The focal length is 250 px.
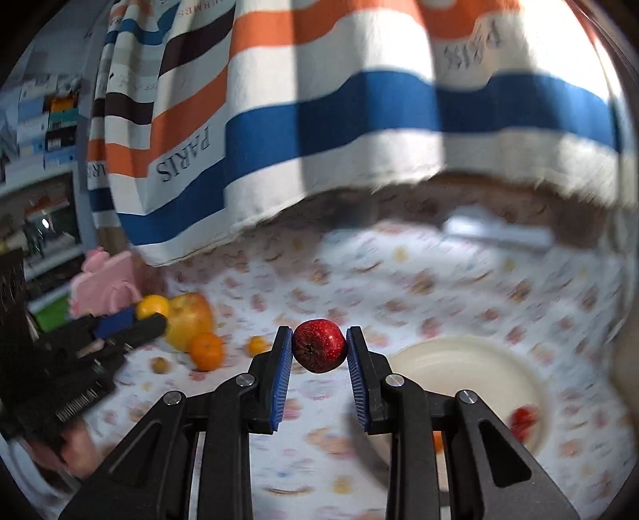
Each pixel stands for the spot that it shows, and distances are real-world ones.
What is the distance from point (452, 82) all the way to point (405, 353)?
0.34 meters

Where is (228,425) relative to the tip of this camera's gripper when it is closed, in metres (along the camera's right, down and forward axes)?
(-0.027, 0.008, -0.073)

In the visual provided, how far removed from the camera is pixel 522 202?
0.28 meters

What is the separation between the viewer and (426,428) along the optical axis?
0.06 metres

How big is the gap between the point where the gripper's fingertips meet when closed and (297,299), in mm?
228

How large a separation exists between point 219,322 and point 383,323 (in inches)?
10.66

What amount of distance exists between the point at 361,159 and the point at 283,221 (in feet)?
0.61

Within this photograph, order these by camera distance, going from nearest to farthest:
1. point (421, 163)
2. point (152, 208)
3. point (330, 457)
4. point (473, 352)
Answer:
point (330, 457) → point (421, 163) → point (473, 352) → point (152, 208)

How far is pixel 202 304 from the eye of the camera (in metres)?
0.31

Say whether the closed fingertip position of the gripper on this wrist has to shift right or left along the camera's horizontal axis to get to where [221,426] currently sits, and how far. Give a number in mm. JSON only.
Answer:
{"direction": "left", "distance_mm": 29}

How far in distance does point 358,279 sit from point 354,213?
8.6 cm

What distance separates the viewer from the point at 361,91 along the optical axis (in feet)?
0.57

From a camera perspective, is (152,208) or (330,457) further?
(152,208)

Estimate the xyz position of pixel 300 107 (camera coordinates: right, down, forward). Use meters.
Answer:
(-0.021, -0.173, 0.221)

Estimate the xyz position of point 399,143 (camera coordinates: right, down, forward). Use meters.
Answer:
(0.069, -0.109, 0.183)

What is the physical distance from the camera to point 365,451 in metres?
0.17

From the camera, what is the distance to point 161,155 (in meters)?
0.30

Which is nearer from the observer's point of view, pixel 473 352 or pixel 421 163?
pixel 421 163

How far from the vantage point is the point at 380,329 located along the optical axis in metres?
0.32

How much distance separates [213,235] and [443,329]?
1.106 ft

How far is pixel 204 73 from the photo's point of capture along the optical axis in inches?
9.81

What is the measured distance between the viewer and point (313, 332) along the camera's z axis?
0.11 metres

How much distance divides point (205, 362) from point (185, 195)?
24.3cm

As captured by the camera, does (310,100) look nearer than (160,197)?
Yes

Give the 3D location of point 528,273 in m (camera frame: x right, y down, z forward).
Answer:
(0.244, 0.004, 0.210)

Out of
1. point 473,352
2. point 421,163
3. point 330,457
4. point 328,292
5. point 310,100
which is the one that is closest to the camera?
point 330,457

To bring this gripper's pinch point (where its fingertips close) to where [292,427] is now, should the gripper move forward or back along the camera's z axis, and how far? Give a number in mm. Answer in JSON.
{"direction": "forward", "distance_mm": 70}
